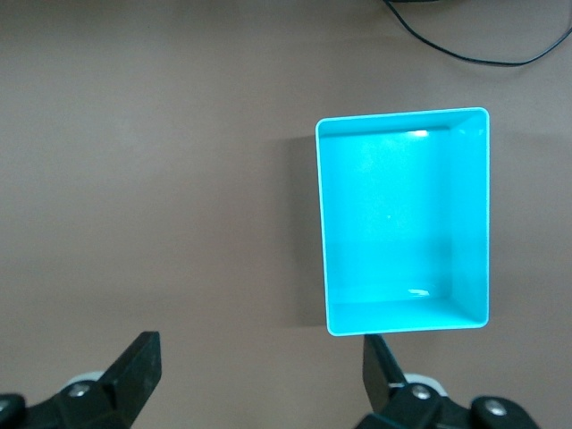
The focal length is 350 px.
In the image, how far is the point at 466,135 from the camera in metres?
0.551

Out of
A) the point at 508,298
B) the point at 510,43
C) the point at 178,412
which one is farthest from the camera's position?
the point at 178,412

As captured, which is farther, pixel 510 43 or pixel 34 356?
pixel 34 356

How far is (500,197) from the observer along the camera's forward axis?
0.587 meters

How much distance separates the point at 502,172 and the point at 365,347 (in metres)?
0.566

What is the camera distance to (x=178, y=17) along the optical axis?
22.30 inches

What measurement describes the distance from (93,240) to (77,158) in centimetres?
14.7

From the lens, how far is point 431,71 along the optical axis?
0.566 meters

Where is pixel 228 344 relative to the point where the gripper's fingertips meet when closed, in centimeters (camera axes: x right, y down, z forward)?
(-9.9, 17.6, 46.8)

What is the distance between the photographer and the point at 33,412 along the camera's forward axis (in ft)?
0.339

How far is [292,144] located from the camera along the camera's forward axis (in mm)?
586

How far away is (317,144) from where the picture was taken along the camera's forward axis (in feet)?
1.613

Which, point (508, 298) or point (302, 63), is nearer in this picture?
point (302, 63)

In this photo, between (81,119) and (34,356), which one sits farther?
(34,356)

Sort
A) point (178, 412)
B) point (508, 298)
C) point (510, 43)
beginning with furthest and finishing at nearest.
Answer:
point (178, 412) > point (508, 298) > point (510, 43)

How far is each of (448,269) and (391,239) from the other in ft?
0.379

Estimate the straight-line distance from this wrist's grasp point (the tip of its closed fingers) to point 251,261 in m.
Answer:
0.452

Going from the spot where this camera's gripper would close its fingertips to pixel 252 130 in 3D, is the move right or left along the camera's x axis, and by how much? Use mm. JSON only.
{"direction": "left", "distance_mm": 49}

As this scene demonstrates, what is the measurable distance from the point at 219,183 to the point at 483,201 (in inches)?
16.47

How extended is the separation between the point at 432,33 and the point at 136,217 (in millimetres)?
588

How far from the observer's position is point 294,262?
61.0 cm

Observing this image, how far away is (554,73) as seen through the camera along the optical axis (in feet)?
1.839

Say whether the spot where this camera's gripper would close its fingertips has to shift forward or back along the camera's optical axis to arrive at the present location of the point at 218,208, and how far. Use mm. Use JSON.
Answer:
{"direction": "forward", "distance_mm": 439}

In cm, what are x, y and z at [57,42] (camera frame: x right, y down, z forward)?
(-38.8, -29.2, 57.7)

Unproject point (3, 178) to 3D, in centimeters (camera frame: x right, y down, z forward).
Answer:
(-50.5, -6.7, 60.7)

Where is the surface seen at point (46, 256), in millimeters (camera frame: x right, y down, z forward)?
(-437, 73, 621)

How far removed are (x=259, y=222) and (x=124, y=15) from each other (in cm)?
41.2
